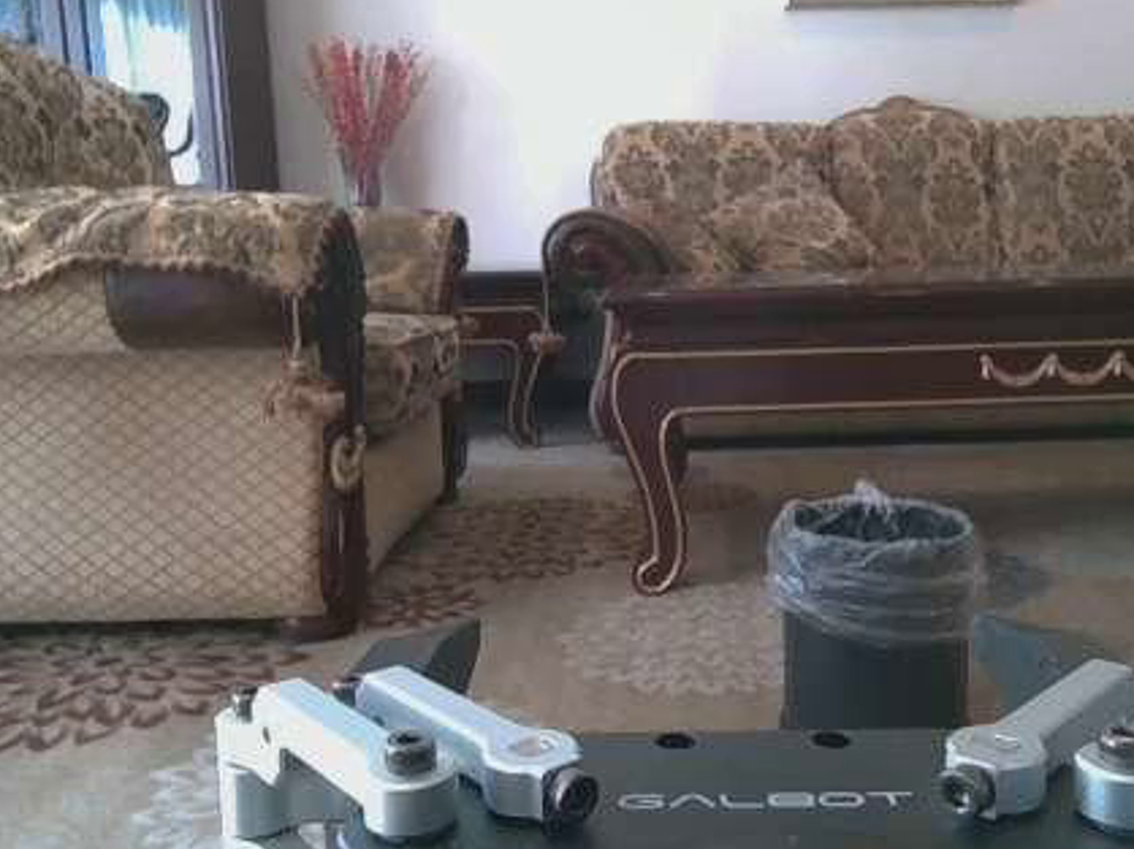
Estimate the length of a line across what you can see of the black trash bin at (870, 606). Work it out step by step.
Real size ≈ 21.8 cm
Opposite edges: (779, 606), (975, 606)
Size in the image = 975 − 779 = 196 px
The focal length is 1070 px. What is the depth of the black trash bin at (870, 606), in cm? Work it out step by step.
Depth = focal length × real size ÷ size in the image = 1070 × 21.8 ÷ 196 = 119.0 cm
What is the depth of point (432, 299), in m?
2.26
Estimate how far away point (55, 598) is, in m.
1.57
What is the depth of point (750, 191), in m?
3.41
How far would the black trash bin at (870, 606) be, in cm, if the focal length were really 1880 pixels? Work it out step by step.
Depth = focal length × real size ÷ size in the image = 1880 × 21.8 ÷ 196 = 209.1 cm
